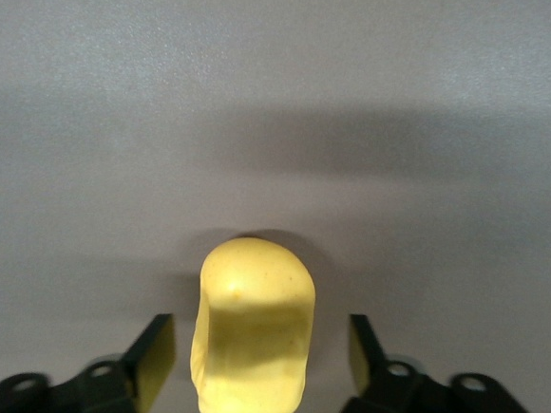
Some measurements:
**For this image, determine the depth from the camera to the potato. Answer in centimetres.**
15.5 cm or so.

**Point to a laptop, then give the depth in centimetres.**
I can't see the laptop here.

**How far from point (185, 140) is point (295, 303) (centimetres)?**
Approximately 8.7 cm.

